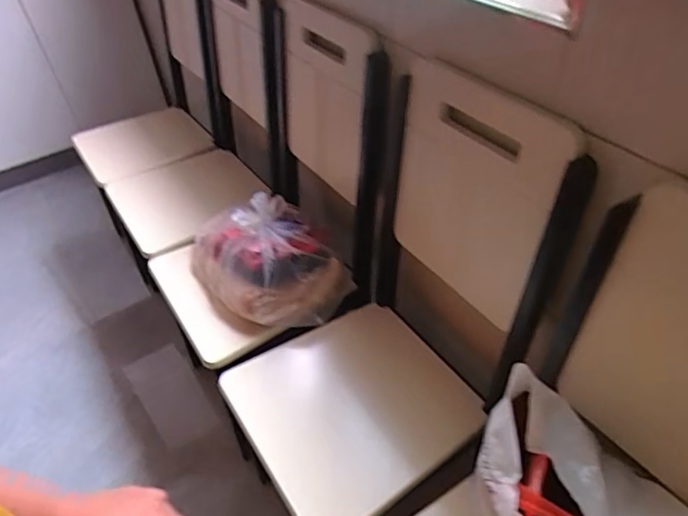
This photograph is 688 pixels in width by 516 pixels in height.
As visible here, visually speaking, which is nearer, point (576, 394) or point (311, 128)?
point (576, 394)

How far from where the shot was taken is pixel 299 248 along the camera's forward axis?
102.4cm

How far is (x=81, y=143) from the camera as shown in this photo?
1.585 m

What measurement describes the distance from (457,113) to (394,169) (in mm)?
314

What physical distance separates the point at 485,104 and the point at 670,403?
421 mm

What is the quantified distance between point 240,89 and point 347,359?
0.743 metres

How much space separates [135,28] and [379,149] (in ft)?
4.691

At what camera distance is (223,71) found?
1346 mm

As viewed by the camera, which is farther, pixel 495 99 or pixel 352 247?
pixel 352 247

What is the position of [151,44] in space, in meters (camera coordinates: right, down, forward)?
(-0.723, -0.801, 1.941)

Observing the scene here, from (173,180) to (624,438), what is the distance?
1251 mm

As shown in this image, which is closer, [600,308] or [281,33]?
[600,308]

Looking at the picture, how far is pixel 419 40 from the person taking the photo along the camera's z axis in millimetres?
910

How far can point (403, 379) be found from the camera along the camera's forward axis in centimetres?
95.4

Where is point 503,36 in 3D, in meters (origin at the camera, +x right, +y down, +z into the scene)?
(0.212, -0.295, 0.691)

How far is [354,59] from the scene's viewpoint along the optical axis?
34.70 inches

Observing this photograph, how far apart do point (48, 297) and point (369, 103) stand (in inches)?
59.03

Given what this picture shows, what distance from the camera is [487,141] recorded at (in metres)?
0.706

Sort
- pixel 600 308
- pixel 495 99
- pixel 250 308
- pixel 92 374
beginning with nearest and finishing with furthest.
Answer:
pixel 600 308 < pixel 495 99 < pixel 250 308 < pixel 92 374

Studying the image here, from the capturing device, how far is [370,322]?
3.399 ft

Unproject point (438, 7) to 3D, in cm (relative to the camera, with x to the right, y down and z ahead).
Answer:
(14.2, -37.5, 77.4)

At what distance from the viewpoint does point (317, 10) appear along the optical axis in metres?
0.941

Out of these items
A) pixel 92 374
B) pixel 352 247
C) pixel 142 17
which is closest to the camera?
pixel 352 247
